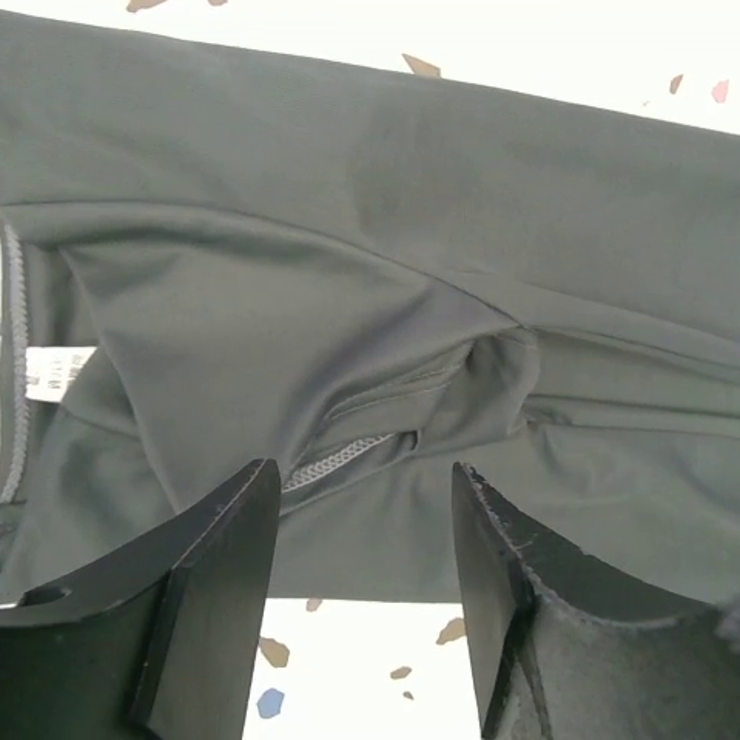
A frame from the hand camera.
So in this frame, is the tiny white label off to the right or the left of the gripper?

left

For the grey cloth @ (608, 309) to end up at the tiny white label, does it shift right or left?

left

